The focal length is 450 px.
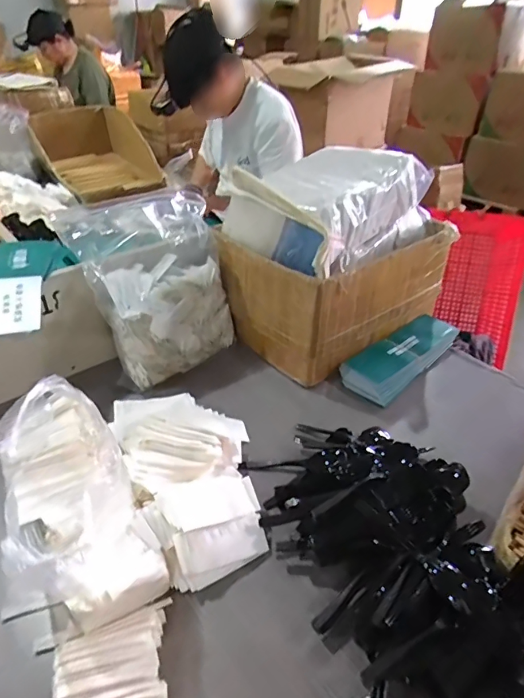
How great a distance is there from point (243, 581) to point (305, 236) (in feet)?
1.621

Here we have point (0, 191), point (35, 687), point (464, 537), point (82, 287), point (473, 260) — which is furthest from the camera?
point (473, 260)

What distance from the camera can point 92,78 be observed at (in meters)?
2.418

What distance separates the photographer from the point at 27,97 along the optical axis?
1.741 metres

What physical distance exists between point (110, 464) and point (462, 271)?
1.559 meters

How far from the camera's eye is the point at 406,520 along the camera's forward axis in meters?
0.516

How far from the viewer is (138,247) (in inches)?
31.60

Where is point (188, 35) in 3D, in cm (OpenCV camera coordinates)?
(-20.3, -86.4, 123.6)

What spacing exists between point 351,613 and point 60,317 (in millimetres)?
620

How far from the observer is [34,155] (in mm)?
1762

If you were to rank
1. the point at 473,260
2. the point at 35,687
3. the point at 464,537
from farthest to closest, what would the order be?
1. the point at 473,260
2. the point at 464,537
3. the point at 35,687

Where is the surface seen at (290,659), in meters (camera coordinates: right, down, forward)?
(0.029, 0.315, 0.455)

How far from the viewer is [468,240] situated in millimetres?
1572

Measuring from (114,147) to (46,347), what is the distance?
5.096 ft

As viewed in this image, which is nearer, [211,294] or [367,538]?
[367,538]

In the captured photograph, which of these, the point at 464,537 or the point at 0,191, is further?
the point at 0,191

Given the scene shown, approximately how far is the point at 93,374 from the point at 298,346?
0.417 meters

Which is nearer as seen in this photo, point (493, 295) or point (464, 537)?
point (464, 537)

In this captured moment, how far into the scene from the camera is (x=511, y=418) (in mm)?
760

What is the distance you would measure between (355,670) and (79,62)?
113.46 inches

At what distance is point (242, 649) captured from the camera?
0.464 meters

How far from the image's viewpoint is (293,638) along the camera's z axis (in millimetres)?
474

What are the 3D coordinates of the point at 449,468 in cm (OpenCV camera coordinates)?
(24.7, 15.8, 59.2)
